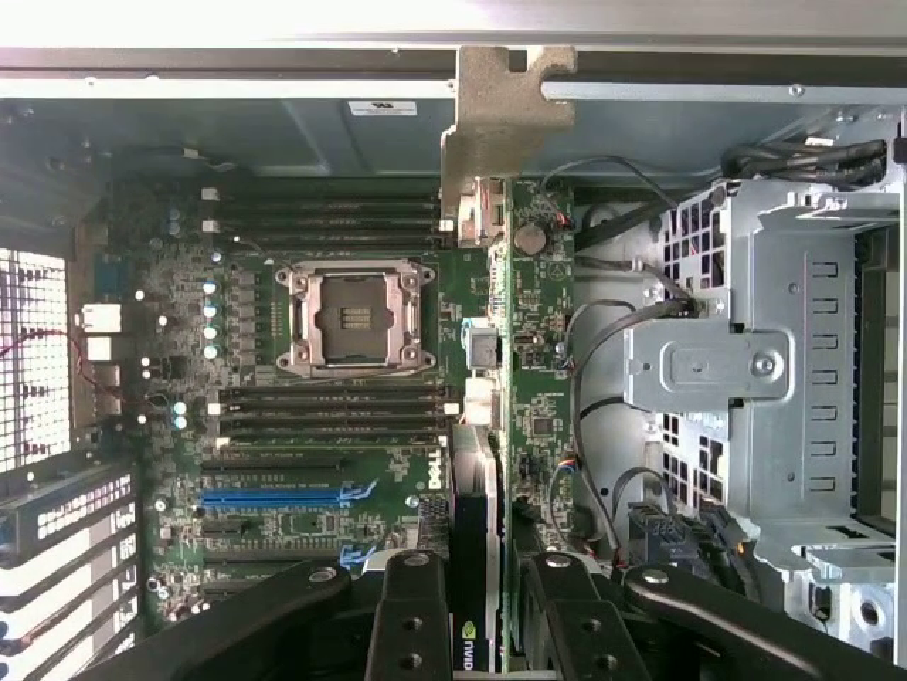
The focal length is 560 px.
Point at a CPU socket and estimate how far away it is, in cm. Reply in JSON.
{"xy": [355, 308], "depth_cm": 36.2}
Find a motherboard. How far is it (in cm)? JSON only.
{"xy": [316, 327], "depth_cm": 36.0}
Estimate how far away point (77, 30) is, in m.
0.373
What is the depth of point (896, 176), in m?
0.236
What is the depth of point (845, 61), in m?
0.221
